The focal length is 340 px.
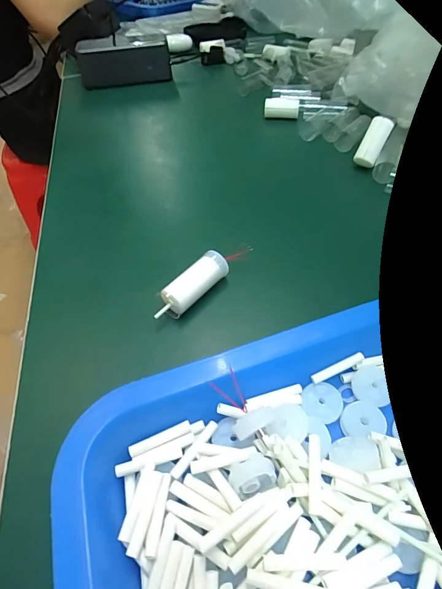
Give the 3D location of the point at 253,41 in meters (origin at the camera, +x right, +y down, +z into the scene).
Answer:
(0.059, -0.456, 0.616)

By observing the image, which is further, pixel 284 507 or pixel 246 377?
pixel 246 377

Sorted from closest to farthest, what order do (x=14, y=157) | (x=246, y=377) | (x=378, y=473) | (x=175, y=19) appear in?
(x=378, y=473) → (x=246, y=377) → (x=175, y=19) → (x=14, y=157)

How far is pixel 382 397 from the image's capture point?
0.580ft

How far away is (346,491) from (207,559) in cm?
6.2

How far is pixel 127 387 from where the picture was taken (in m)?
0.162

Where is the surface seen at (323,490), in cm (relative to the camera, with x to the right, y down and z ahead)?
(4.3, 8.2, 14.3)

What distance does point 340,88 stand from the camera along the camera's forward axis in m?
0.413

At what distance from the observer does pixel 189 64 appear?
1.844ft

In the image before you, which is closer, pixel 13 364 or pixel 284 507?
pixel 284 507

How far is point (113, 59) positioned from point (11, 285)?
3.503 ft

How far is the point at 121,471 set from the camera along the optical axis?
0.506 feet

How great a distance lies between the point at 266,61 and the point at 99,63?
10.60 inches

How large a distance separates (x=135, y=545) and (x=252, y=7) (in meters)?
0.812

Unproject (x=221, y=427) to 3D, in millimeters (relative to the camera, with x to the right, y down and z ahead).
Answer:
(0, 66, 169)

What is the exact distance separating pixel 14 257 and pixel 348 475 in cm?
160.2

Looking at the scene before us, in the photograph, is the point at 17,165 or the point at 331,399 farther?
the point at 17,165

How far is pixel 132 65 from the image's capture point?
1.684 feet

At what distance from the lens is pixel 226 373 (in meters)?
0.166

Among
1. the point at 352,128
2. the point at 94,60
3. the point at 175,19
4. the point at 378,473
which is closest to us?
the point at 378,473

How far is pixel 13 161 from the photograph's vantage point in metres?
1.036

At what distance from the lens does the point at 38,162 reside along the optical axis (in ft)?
3.327

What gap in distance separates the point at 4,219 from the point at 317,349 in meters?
1.772
